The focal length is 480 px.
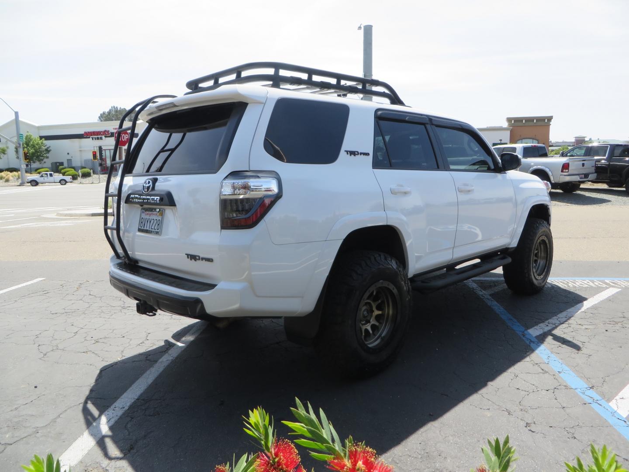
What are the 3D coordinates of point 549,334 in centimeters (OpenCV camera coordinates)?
(218, 92, 446)

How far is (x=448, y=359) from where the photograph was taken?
13.0 feet

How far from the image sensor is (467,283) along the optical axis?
254 inches

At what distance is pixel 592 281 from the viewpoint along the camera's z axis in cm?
638

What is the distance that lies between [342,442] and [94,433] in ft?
5.00

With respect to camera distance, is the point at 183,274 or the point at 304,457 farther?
the point at 183,274

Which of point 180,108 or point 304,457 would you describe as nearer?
point 304,457

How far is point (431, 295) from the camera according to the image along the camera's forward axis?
234 inches

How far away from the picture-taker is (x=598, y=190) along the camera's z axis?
20297 mm

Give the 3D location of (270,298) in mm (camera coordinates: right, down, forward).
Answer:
(-272, 386, 2980)

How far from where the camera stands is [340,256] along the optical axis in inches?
137

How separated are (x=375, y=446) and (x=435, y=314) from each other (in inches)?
103

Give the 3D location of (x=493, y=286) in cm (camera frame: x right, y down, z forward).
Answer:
(236, 66, 633)

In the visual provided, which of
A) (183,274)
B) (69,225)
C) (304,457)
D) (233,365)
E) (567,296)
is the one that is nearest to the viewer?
(304,457)

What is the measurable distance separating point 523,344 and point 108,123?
248 feet

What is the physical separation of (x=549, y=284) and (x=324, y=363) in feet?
13.8

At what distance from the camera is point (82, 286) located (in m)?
6.54

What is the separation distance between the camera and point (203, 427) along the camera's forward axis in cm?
297

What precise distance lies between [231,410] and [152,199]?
4.99 ft

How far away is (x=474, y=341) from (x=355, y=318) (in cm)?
160

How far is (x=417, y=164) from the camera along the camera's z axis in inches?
163

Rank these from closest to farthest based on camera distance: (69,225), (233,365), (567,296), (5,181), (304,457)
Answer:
(304,457) < (233,365) < (567,296) < (69,225) < (5,181)

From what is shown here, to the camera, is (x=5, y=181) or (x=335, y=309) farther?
(x=5, y=181)
